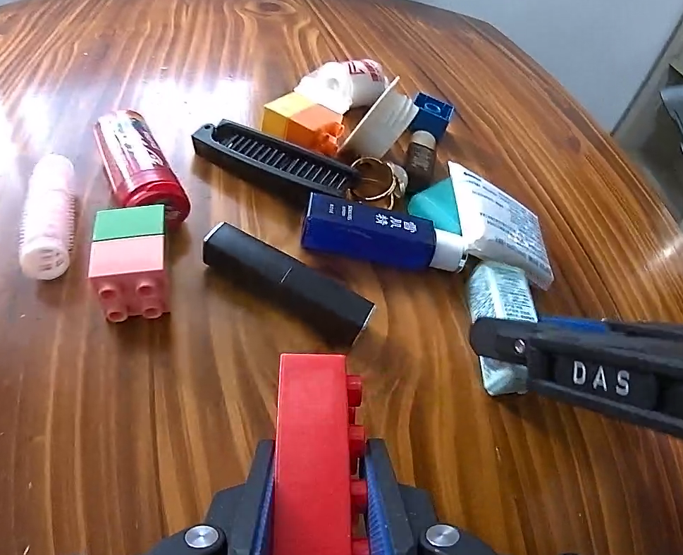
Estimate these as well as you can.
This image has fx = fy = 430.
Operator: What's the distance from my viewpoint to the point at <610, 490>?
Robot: 18.0 centimetres
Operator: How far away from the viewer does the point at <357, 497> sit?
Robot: 9.6 centimetres
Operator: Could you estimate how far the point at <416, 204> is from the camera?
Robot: 25.3 centimetres
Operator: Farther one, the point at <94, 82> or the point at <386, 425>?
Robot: the point at <94, 82>
